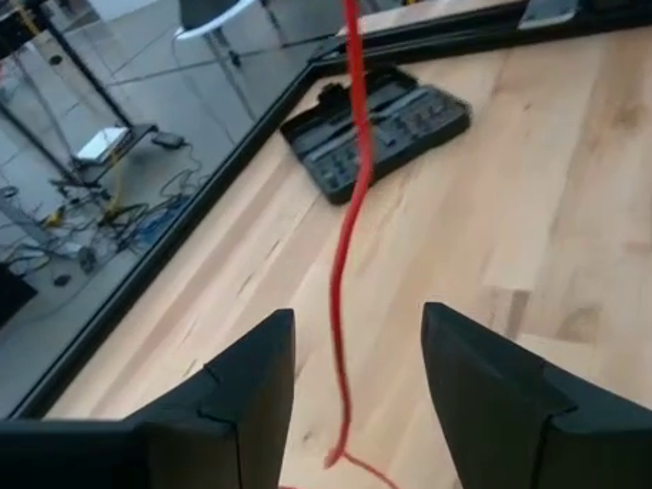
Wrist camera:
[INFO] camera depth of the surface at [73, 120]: 3.41 m
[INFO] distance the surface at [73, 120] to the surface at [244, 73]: 1.39 m
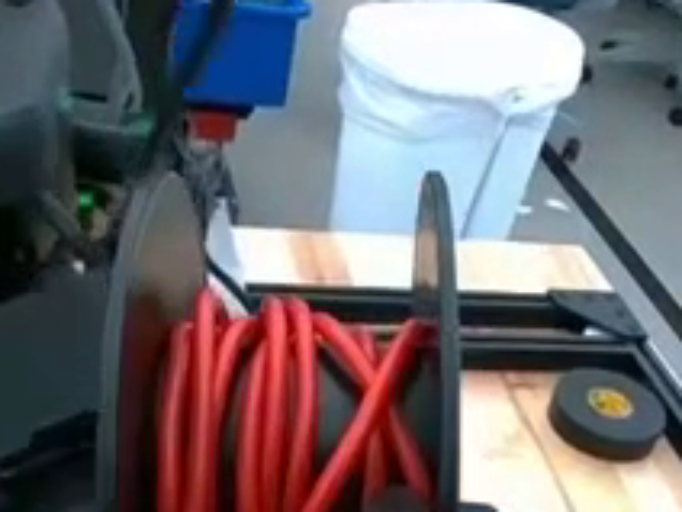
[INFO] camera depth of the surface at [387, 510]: 0.10 m
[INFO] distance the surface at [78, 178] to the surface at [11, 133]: 0.09 m
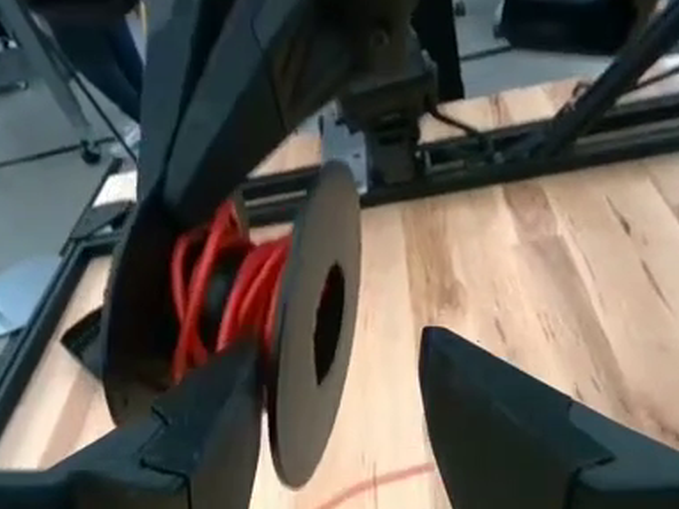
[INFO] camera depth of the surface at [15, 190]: 2.57 m
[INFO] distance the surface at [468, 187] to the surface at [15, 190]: 2.60 m
